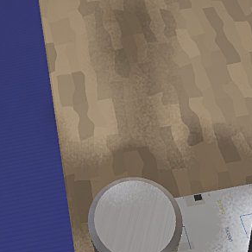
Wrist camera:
Comparing point (128, 238) and point (156, 151), the smaller distance from the camera belongs to point (128, 238).
Comparing point (2, 127) with the can at (136, 238), the object at greater depth is point (2, 127).
Point (227, 52) appears at a camera distance of 48 centimeters.
Seen from the camera, point (17, 111) lies at a depth of 143 centimeters.
Going straight from point (37, 103) to point (128, 238) covers 125 centimeters.
Between point (100, 148) and point (37, 103), the one lying at greater depth is point (37, 103).
